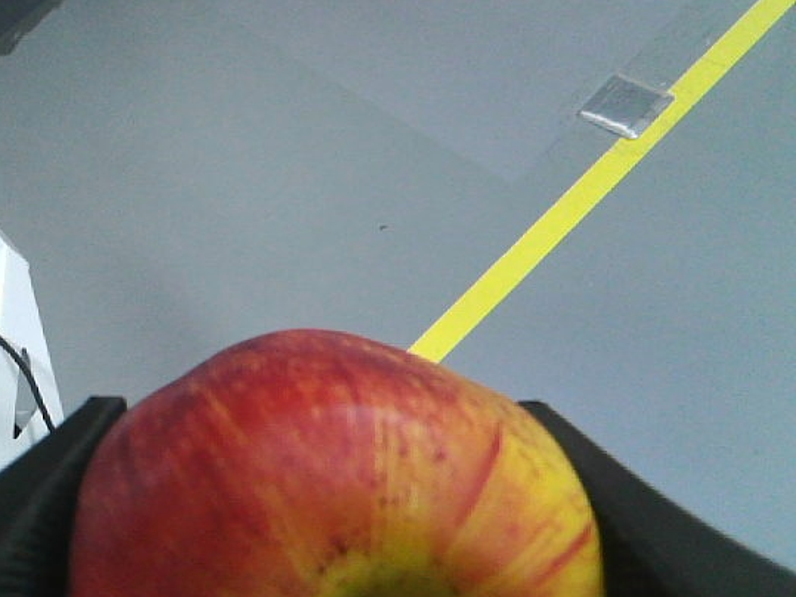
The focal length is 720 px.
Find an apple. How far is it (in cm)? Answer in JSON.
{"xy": [321, 491], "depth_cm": 8.2}
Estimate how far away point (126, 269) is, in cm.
150.7
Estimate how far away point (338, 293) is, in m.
1.315
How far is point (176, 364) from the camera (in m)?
1.342
